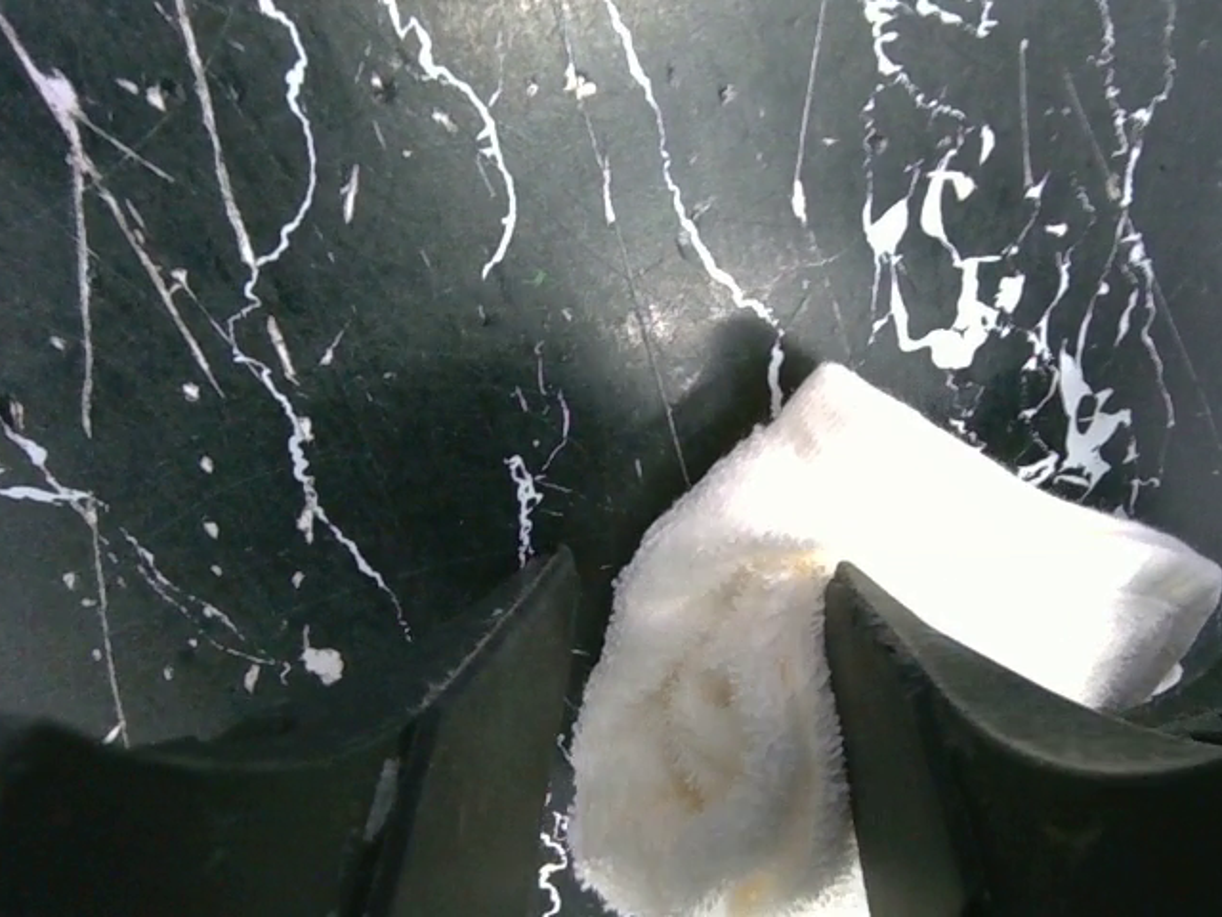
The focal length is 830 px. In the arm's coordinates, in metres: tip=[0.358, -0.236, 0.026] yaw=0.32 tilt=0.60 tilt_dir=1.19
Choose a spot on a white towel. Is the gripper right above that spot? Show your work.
White towel: pixel (732, 707)
Spot straight below the gripper: (694, 570)
Offset right in the picture: about -0.004 m
Offset up in the picture: about -0.010 m
Picture right, in the arm's axes = (cos(yaw), sin(yaw)) = (cos(0.32), sin(0.32)) = (0.949, 0.315)
Picture up, in the arm's axes = (-sin(yaw), cos(yaw)) = (-0.315, 0.949)
Move = offset right * picture right + offset up * picture up = -0.004 * (0.949, 0.315) + (-0.010) * (-0.315, 0.949) = (-0.001, -0.011) m
New position = tip + move = (0.358, -0.236) + (-0.001, -0.011) = (0.357, -0.247) m
Length of the move = sqrt((-0.001)^2 + (-0.011)^2) = 0.011 m
Lined up (within 0.02 m)? 0.011 < 0.02, so yes
